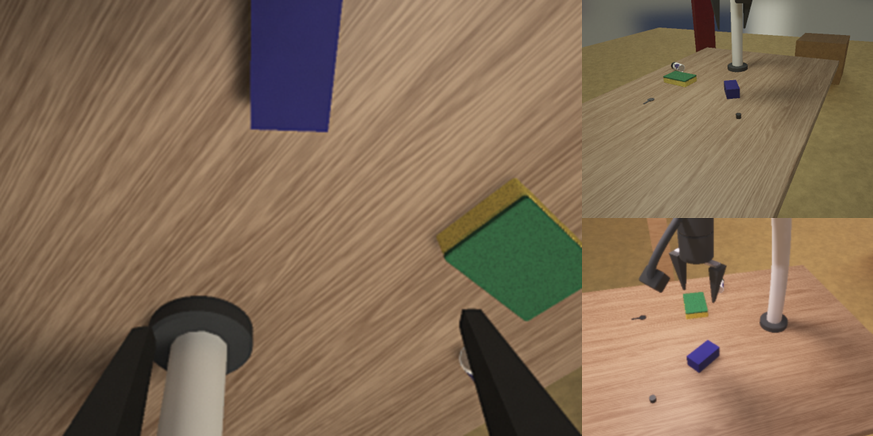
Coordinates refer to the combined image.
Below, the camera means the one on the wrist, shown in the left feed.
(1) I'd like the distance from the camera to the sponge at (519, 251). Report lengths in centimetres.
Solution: 39.2 centimetres.
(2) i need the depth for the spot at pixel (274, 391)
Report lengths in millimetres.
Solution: 535 millimetres.
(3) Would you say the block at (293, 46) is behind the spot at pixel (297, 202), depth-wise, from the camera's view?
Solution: No.
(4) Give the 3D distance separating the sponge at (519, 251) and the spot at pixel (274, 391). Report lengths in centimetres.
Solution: 27.7 centimetres.
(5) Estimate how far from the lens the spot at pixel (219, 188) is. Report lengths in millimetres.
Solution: 380 millimetres.
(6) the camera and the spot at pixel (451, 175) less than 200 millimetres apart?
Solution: No.
